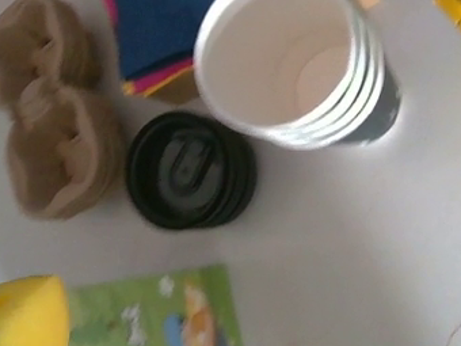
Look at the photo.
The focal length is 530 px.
- Hauling the brown cardboard carrier at pixel (49, 121) over to the black lid at pixel (190, 170), which side of the brown cardboard carrier at pixel (49, 121) is the trailing side, right or left?
= left
- Which of the black lid at pixel (190, 170) or the brown cardboard carrier at pixel (49, 121) could be slid right, as the camera sees it, without getting any closer to the other?
= the black lid
